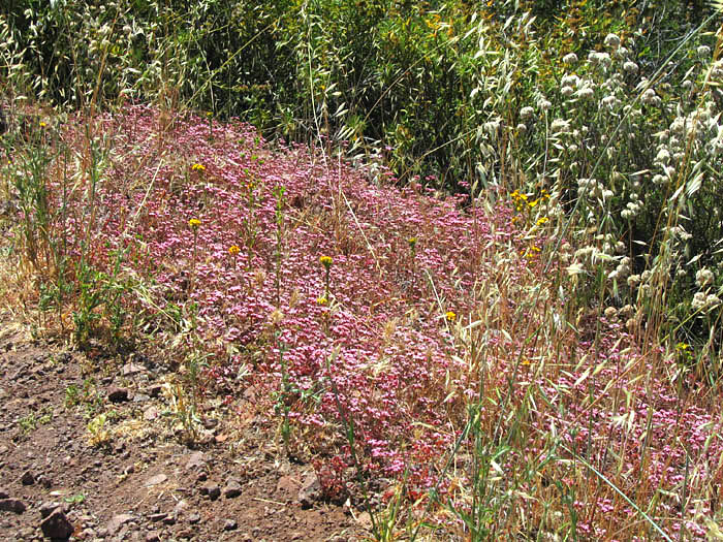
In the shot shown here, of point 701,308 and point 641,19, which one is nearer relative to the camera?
point 701,308

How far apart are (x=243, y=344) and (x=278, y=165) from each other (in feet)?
5.32

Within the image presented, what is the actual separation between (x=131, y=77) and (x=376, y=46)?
1.80 metres

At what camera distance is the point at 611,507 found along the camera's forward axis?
2191 mm

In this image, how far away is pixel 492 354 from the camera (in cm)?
281

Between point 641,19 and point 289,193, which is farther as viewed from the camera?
point 641,19

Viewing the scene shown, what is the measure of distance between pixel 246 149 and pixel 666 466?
323 cm

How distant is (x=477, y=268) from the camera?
364cm

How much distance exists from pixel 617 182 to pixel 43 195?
2.71 metres

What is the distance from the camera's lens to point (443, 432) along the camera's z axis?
2457 mm

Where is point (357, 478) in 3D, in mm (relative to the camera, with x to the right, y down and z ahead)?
(-12, 697, 2531)

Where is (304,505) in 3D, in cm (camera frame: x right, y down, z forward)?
(-19, 76, 244)

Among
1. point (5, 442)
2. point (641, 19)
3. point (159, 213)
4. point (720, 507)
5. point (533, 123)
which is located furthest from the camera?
point (641, 19)

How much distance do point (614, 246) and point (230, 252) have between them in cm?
170

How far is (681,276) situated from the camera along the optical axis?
3.58m

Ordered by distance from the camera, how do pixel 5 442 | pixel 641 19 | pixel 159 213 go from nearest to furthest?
pixel 5 442, pixel 159 213, pixel 641 19

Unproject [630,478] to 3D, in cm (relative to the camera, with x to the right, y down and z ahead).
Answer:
(89, 68, 248)

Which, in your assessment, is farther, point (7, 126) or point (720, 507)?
point (7, 126)

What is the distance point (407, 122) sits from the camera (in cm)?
496

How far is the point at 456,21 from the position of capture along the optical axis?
4746 mm

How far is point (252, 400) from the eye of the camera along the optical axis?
2.88 m

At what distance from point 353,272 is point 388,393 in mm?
977

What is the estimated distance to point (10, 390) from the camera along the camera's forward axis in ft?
9.56
